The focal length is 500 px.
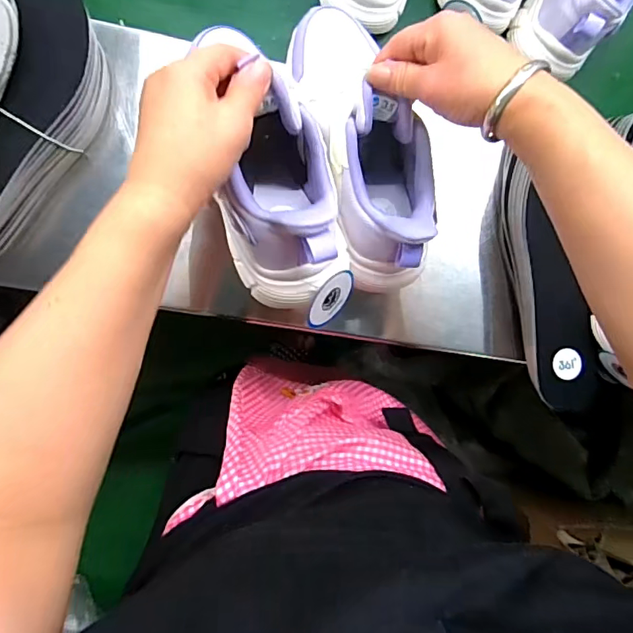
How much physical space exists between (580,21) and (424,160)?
20.9 centimetres

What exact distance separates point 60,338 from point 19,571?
98mm

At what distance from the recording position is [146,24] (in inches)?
17.56

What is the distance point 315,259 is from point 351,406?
0.832ft

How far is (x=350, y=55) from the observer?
0.391m

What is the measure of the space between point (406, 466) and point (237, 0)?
0.452 m

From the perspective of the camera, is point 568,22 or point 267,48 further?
point 267,48

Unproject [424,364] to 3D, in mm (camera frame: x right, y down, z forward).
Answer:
(237, 100, 1095)

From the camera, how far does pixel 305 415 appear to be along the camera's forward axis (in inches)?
17.48

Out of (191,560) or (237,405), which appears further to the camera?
(237,405)

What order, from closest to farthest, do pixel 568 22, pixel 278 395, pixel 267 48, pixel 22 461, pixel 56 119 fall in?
pixel 22 461, pixel 56 119, pixel 568 22, pixel 267 48, pixel 278 395

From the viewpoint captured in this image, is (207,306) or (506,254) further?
(207,306)

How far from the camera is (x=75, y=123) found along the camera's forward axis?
38.4cm

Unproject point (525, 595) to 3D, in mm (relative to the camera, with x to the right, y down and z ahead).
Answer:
(81, 107, 200)

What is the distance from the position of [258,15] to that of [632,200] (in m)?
0.393

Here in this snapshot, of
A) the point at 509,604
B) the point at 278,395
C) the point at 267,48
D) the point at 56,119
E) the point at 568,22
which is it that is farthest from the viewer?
the point at 278,395

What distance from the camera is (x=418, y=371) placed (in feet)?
3.626

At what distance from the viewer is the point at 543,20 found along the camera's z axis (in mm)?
437

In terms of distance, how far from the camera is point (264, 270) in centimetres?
34.5

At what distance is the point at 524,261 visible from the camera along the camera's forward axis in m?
0.438

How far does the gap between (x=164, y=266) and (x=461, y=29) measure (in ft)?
0.705

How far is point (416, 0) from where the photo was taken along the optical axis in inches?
18.67

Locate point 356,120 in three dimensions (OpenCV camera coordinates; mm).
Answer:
(27, -134, 326)
